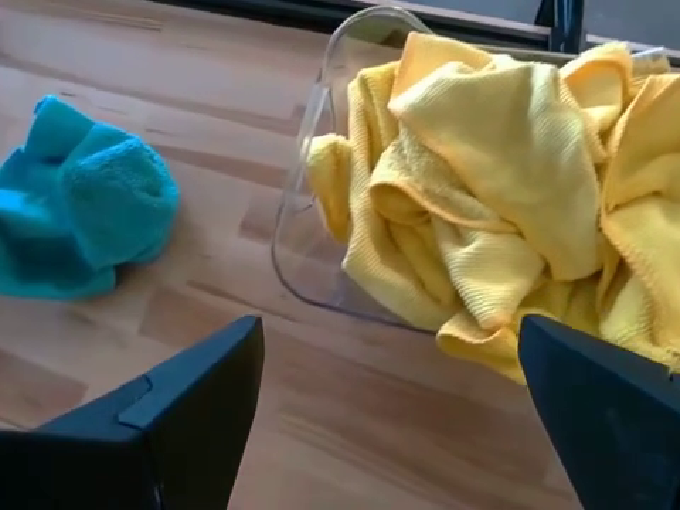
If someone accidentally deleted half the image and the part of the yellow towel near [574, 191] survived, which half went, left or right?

left

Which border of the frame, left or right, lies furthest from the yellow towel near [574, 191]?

left

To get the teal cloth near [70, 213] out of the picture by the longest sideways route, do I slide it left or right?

right

